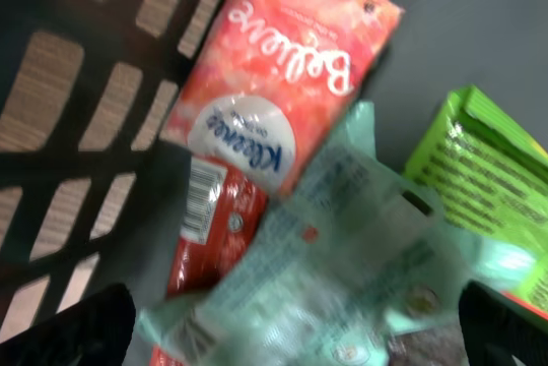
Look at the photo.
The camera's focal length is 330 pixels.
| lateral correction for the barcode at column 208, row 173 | Left. |
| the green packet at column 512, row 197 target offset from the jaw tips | Right 79mm, up 16mm, forward 34mm. |
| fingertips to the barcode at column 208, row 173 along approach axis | 50mm. |
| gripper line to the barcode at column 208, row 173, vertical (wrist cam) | Up 18mm. |
